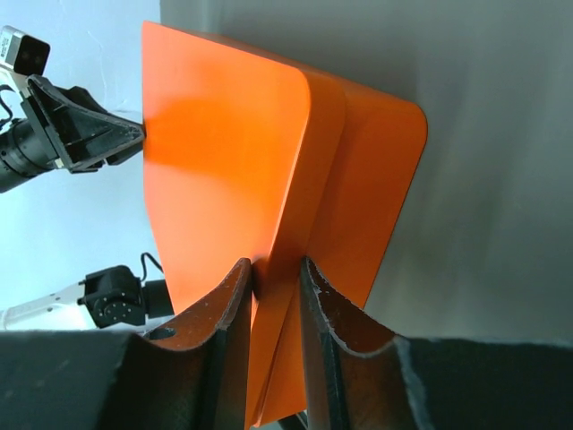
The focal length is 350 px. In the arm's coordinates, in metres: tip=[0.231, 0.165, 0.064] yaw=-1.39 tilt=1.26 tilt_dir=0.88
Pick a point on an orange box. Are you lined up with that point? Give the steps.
Orange box: at (279, 160)
Where the gripper would land if it went straight down: (373, 256)
Offset right in the image: about 0.023 m (measured in the arm's xy plane; from this camera angle, the point appears left of the landing spot)
Offset up in the image: about 0.041 m
Image right, in the arm's axes = (cos(yaw), sin(yaw)) = (cos(-1.39), sin(-1.39)) = (0.180, -0.984)
Image up, in the arm's axes = (-sin(yaw), cos(yaw)) = (0.984, 0.180)
Move = offset right * image right + offset up * image up = 0.023 * (0.180, -0.984) + 0.041 * (0.984, 0.180) = (0.044, -0.015) m
New position = tip + move = (0.231, 0.165) + (0.044, -0.015) = (0.275, 0.150) m
Distance to move = sqrt(0.044^2 + (-0.015)^2) = 0.046 m
Lined up (within 0.02 m)? 0.046 >= 0.02, so no
